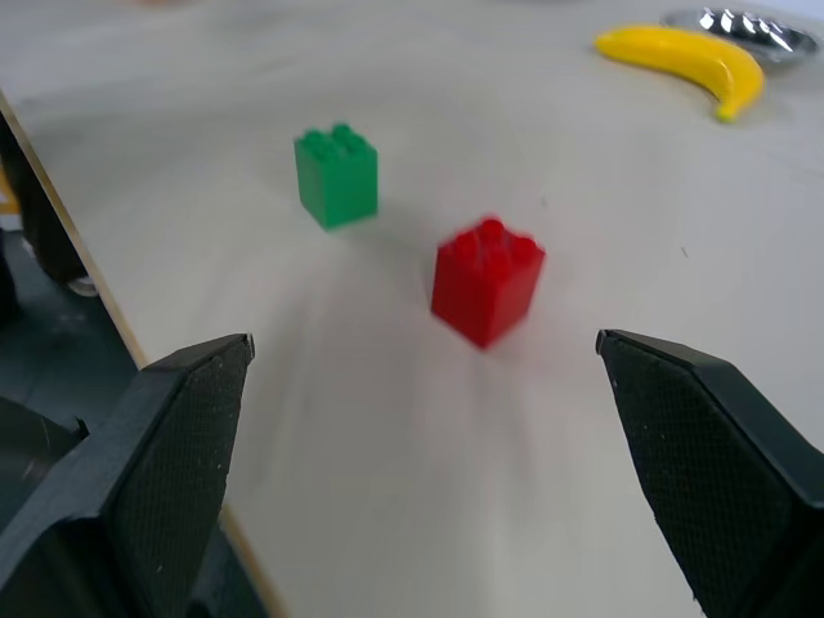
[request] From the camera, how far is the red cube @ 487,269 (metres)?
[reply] roughly 0.192 m
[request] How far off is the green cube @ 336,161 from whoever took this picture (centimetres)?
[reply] roughly 24.6 cm
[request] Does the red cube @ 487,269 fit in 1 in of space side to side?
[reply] no
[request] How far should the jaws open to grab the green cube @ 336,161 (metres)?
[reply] roughly 0.041 m
